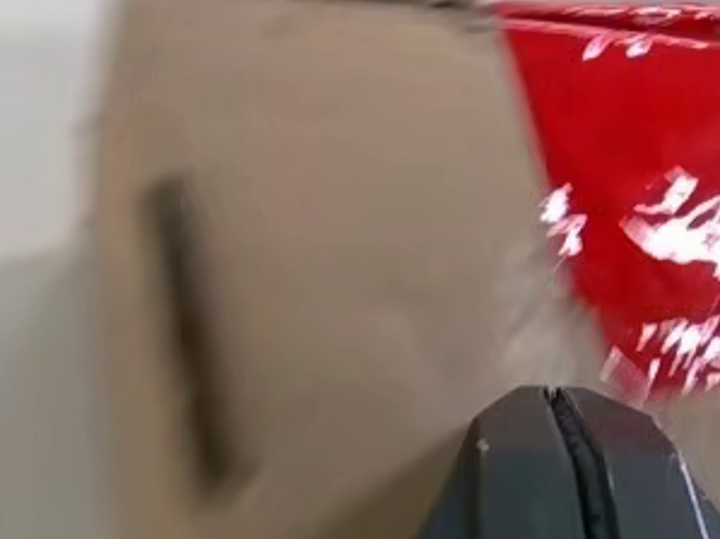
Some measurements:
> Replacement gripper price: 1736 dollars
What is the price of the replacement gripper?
The replacement gripper costs 1736 dollars.
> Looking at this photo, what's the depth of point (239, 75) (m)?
0.111
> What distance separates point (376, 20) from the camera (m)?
0.122
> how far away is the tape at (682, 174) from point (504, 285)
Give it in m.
0.034
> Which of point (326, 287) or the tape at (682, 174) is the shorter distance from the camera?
point (326, 287)
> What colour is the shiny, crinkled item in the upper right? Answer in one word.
Red
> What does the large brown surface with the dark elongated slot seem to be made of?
Cardboard
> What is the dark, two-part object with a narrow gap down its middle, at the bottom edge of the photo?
The gripper's jaws
